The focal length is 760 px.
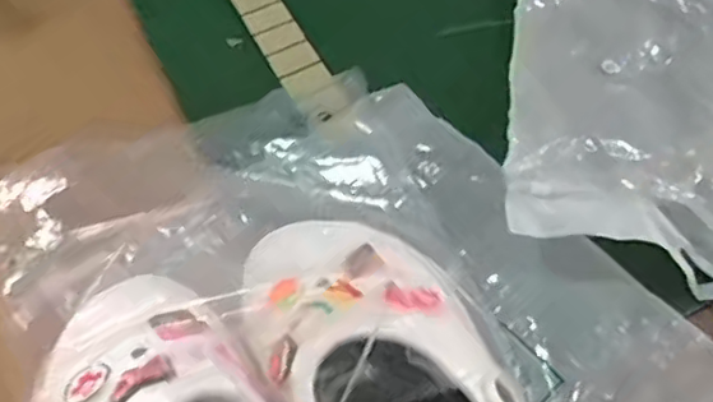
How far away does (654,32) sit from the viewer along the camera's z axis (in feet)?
2.104

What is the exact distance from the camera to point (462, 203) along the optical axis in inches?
20.19

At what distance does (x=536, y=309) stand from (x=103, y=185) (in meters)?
0.287

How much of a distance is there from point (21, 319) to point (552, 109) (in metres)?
0.395

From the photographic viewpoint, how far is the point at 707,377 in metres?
0.421

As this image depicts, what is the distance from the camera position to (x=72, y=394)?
0.368 m

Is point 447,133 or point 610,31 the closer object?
point 447,133

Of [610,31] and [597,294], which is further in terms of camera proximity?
[610,31]

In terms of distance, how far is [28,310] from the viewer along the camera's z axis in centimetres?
45.1

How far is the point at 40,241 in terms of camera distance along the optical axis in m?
0.471

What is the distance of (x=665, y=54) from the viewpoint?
633 mm

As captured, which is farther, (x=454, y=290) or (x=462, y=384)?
(x=454, y=290)

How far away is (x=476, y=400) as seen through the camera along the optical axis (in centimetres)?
33.3

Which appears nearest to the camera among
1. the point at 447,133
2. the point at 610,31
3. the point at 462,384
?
the point at 462,384

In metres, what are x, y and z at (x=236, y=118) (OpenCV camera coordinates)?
(-0.085, -0.061, 0.560)

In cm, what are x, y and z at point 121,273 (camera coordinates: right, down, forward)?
(-12.3, 3.8, 42.1)

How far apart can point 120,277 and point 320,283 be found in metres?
0.111

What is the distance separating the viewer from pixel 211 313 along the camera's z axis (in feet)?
1.288

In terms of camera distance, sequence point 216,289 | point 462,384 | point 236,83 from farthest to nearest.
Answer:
point 236,83 > point 216,289 > point 462,384

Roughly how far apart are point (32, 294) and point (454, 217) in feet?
0.845

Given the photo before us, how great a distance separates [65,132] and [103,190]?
11.4 centimetres

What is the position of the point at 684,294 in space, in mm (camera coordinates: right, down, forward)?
(209, 59, 465)

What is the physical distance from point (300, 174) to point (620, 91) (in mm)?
294
